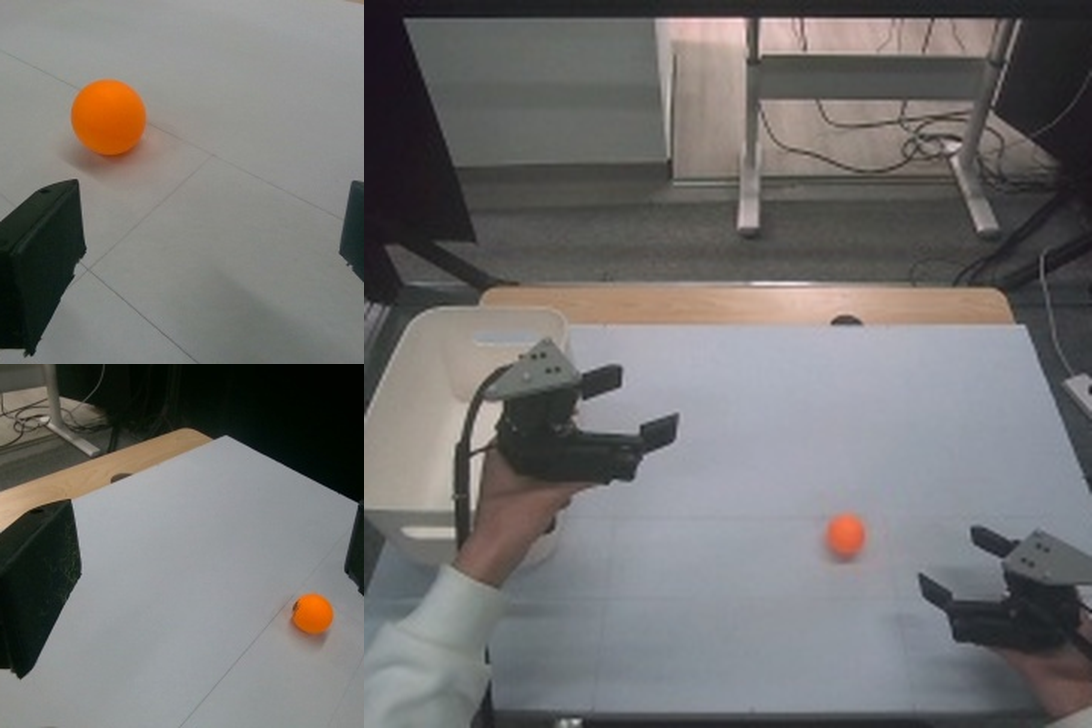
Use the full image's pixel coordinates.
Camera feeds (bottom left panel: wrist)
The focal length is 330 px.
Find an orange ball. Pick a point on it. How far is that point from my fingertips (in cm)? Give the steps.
Where the fingertips would meet: at (206, 531), depth ~ 10.8 cm
Orange ball: at (313, 613), depth ~ 32.5 cm
Forward = object depth - fingertip depth = 32.5 - 10.8 = 21.7 cm
Right of the fingertips ~ 11.5 cm
Down from the fingertips ~ 7.1 cm
Distance = sqrt(forward**2 + right**2 + down**2) = sqrt(21.7**2 + 11.5**2 + 7.1**2) = 25.6 cm
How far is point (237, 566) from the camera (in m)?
0.40
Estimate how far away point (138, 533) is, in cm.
42.0
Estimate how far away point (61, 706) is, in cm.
25.9
